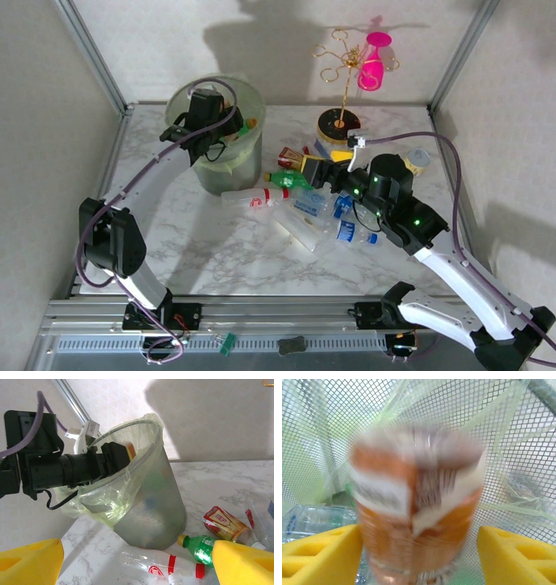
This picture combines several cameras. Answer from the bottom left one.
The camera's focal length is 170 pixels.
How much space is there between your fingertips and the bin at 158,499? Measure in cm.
24.9 centimetres

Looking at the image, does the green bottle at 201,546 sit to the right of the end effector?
Yes

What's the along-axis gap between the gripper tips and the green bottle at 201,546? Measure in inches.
8.0 inches

